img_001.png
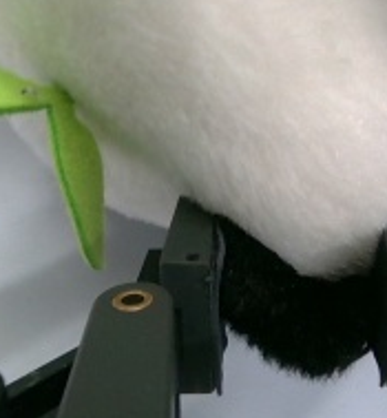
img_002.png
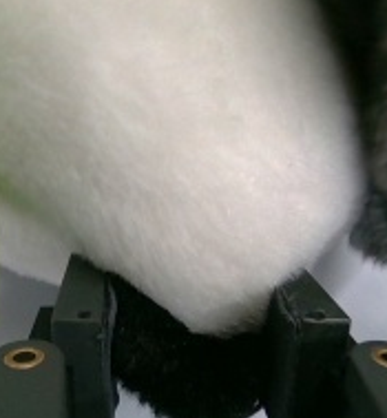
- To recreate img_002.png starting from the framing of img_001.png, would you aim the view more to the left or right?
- Right
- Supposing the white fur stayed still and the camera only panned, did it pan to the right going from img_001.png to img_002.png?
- Yes
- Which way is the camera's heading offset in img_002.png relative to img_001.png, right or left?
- Right
